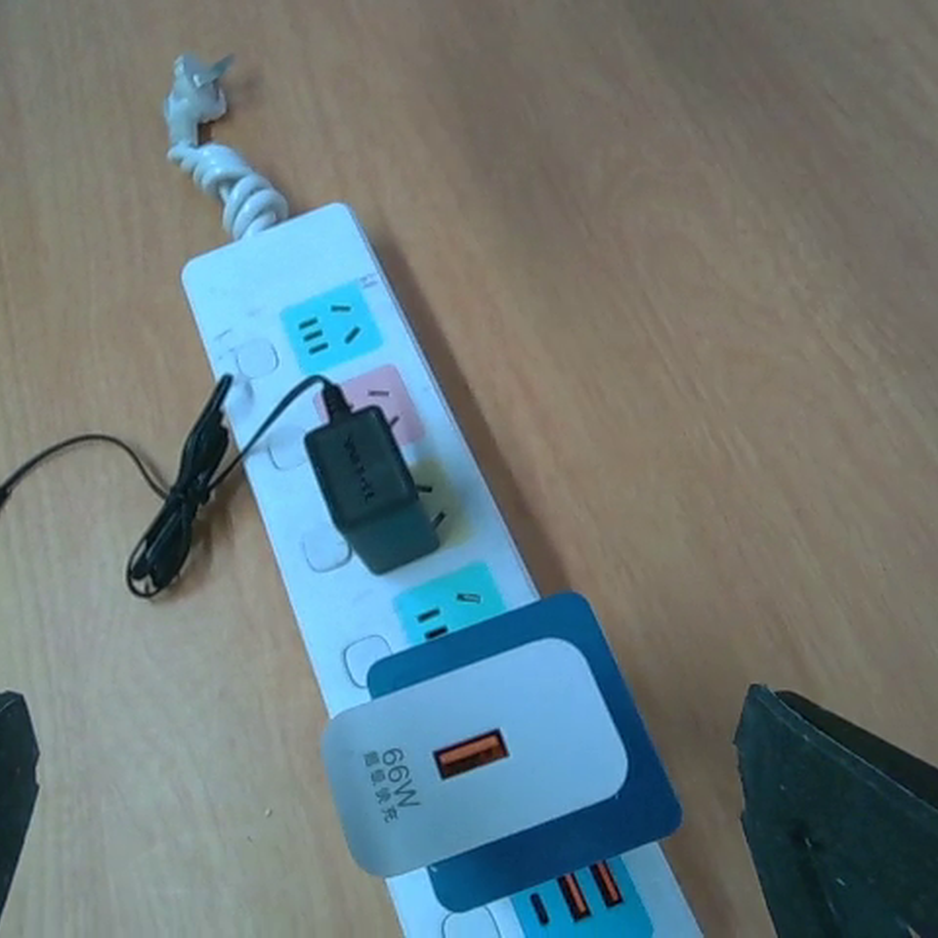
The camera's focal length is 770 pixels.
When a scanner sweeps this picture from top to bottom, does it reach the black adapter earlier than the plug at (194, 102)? No.
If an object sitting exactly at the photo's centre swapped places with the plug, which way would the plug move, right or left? Right.
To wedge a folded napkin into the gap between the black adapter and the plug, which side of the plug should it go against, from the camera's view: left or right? Right.
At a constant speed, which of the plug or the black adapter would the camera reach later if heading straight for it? The plug.
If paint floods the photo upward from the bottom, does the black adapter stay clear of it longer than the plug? No.
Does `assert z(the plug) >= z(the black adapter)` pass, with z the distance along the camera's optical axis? Yes.
